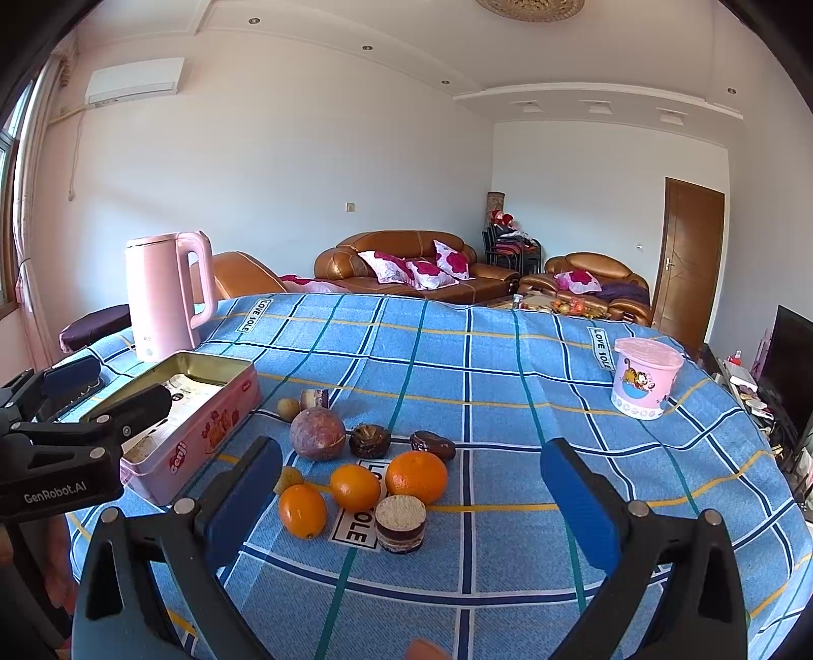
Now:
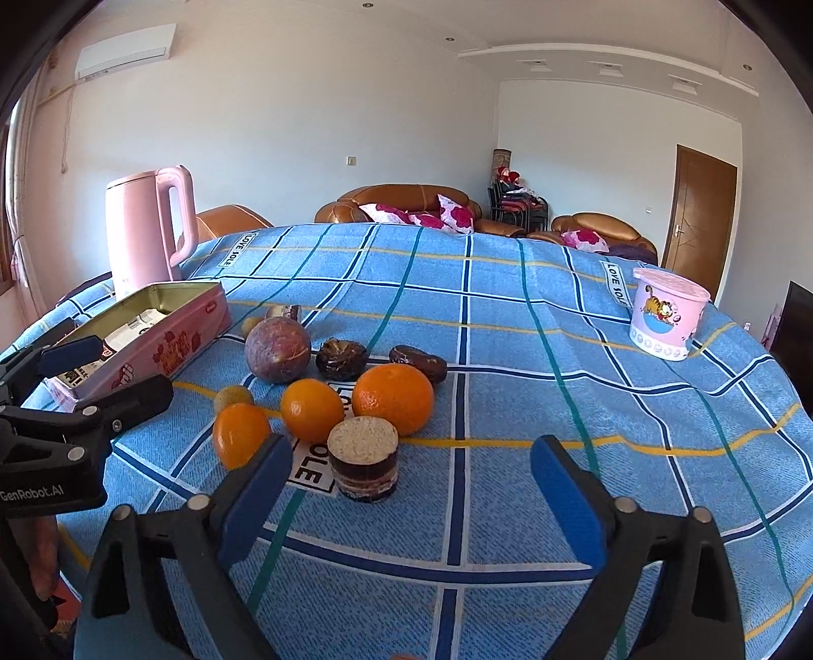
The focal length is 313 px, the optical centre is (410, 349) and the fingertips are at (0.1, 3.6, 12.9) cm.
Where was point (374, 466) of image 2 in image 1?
[411, 532]
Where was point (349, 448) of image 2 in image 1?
[392, 520]
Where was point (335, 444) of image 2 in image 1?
[381, 517]
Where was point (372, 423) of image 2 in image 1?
[406, 501]
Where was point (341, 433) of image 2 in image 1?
[384, 509]
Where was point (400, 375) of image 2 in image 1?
[423, 463]
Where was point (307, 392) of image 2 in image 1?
[352, 475]
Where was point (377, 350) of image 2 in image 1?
[397, 430]
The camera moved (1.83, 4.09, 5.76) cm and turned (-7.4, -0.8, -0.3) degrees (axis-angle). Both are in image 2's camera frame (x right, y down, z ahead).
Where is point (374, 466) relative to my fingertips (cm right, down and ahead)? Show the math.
Match in image 1: (411, 532)
Lens distortion: too large to triangulate
Depth: about 12.7 cm
Right of the camera: about -1.5 cm
Down from the camera: about 5.1 cm
Offset = (right, down, depth) - fingertips = (-1.5, 5.1, 12.7) - (0.1, 3.6, 12.9) = (-1.6, 1.5, -0.2) cm
Between the fingers? maybe
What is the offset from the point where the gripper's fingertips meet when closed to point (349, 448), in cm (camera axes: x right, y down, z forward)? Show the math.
Match in image 1: (392, 520)
Lens distortion: noticeable, but triangulation still works here
Without the rotation = (392, 520) rotated by (7.4, 0.8, 0.3) degrees = (397, 471)
Shift in x = 397 - 349 = 48 px
Pixels from centre = 397 - 410 = -13 px
Depth = (focal length * move right - pixels from centre * move ahead) / shift = (313 * 1.83 - (-13) * 5.76) / 48 = (572.79 - (-74.88)) / 48 = 647.67 / 48 = 13.5 cm
Right of the camera: about -2.7 cm
Down from the camera: about 4.5 cm
Offset = (right, down, depth) - fingertips = (-2.7, 4.5, 13.5) - (0.1, 3.6, 12.9) = (-2.8, 0.9, 0.6) cm
Between the fingers? maybe
